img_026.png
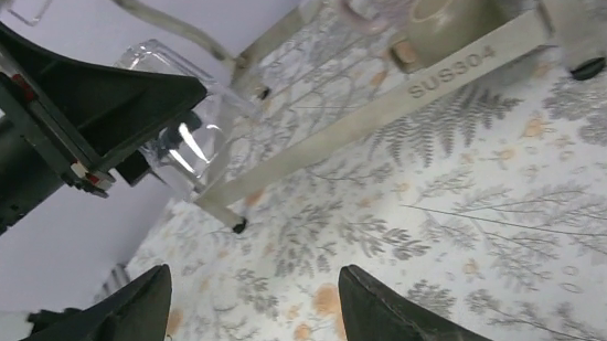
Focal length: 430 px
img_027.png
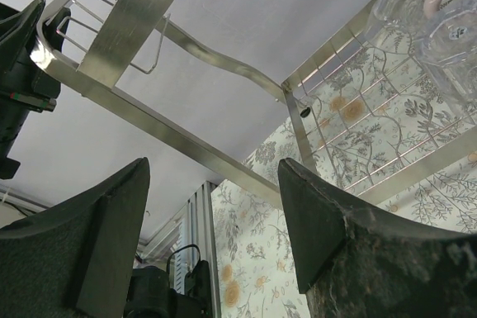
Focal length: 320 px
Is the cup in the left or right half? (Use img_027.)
right
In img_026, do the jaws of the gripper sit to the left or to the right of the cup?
left
